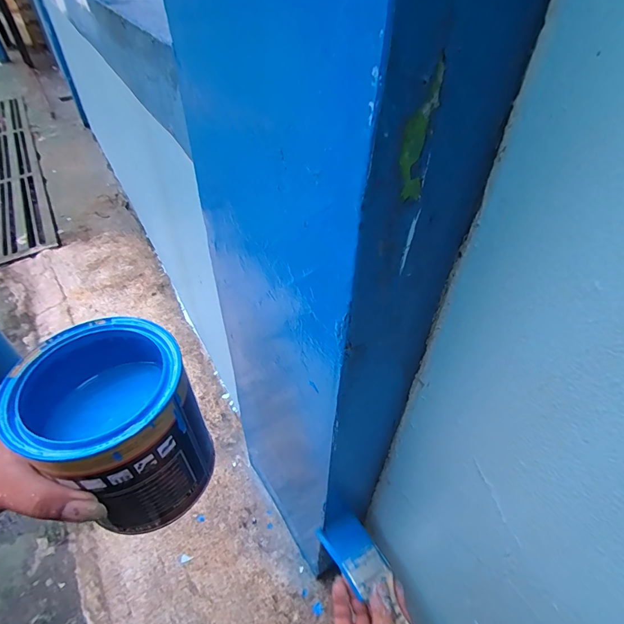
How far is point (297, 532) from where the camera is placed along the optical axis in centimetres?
65.2

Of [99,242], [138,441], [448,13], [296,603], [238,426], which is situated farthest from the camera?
[99,242]

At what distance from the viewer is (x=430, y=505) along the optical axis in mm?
359

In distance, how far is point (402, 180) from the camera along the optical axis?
15.7 centimetres

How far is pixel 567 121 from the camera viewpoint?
0.511ft

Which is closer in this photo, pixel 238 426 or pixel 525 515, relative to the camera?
pixel 525 515

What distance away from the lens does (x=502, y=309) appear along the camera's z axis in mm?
210

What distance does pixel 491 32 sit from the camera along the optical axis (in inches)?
5.57

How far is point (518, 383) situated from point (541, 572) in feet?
0.47

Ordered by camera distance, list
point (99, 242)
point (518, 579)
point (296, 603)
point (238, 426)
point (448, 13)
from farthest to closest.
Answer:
point (99, 242) → point (238, 426) → point (296, 603) → point (518, 579) → point (448, 13)

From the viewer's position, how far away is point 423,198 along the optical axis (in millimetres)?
173

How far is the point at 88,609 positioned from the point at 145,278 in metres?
0.90

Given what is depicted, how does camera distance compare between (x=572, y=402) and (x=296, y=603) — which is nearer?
(x=572, y=402)

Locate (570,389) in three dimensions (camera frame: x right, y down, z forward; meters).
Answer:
(0.125, 0.038, 0.191)

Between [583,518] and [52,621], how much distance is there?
0.78 meters

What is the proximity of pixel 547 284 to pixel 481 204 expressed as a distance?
0.05 m

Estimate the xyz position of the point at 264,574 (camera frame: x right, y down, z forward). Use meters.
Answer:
(-0.079, 0.434, 0.610)

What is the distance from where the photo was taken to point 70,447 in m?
0.20

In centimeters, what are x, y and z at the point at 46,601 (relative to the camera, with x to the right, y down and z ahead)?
(-44.0, 47.9, 59.6)

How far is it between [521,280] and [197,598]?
26.53 inches

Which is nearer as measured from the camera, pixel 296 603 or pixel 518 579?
pixel 518 579

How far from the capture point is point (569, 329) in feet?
0.59

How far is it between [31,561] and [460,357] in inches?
32.28
